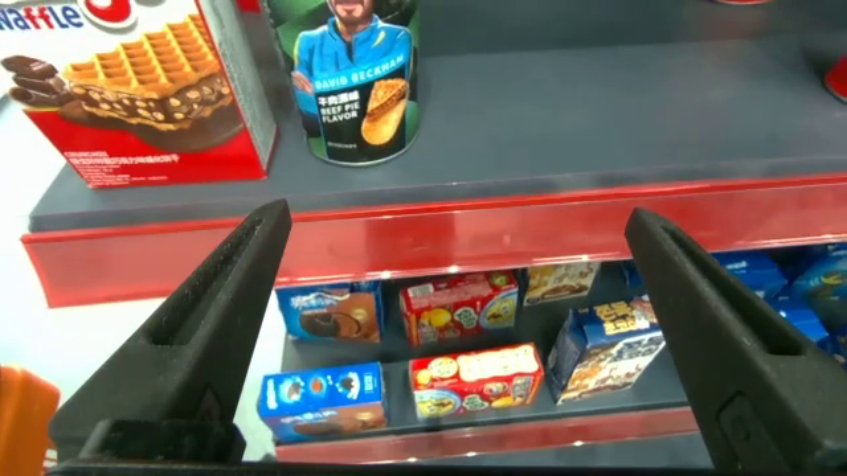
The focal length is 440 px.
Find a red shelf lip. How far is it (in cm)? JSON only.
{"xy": [651, 423], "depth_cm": 53.5}
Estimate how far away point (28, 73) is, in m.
0.180
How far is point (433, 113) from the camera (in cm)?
26.6
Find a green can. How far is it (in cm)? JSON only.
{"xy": [348, 39], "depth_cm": 19.0}
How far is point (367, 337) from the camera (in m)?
0.578
